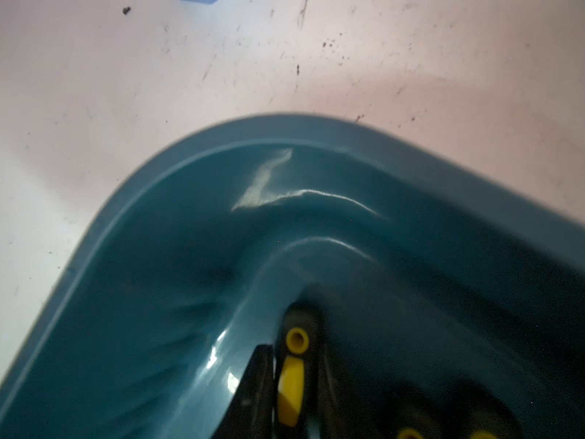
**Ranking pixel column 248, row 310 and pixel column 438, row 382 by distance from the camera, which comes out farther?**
pixel column 248, row 310

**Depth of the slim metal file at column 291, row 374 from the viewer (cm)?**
8.4 cm

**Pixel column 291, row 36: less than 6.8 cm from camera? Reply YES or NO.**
NO

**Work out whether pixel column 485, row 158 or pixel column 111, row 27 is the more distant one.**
pixel column 111, row 27

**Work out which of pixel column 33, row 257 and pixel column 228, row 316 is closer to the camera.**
pixel column 228, row 316

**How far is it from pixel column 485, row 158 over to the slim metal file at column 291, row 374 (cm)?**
10.2 cm

